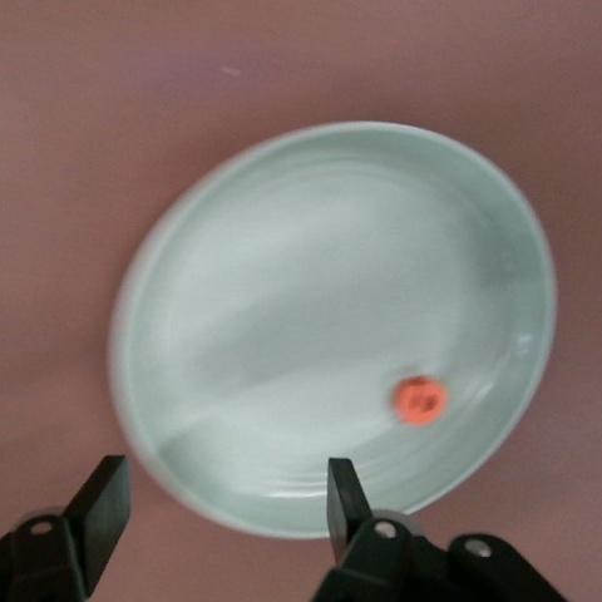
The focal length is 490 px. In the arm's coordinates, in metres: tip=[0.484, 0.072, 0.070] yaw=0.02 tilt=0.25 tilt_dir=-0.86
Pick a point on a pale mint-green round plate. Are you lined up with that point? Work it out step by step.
Pale mint-green round plate: at (235, 314)
Going straight down, the gripper lands at: (214, 387)
Error right in the picture ≈ 0.011 m
Error up in the picture ≈ 0.036 m
Picture right, in the arm's axes = (cos(yaw), sin(yaw)) = (cos(0.02), sin(0.02)) = (1.000, 0.020)
Picture up, in the arm's axes = (-sin(yaw), cos(yaw)) = (-0.020, 1.000)
Move = error right × picture right + error up × picture up = 0.011 × (1.000, 0.020) + 0.036 × (-0.020, 1.000) = (0.010, 0.036) m
Target = tip + move = (0.484, 0.072) + (0.010, 0.036) = (0.494, 0.108) m
Length of the move = √(0.010² + 0.036²) = 0.037 m
Lined up (within 0.02 m)? 0.037 ≥ 0.02, so no
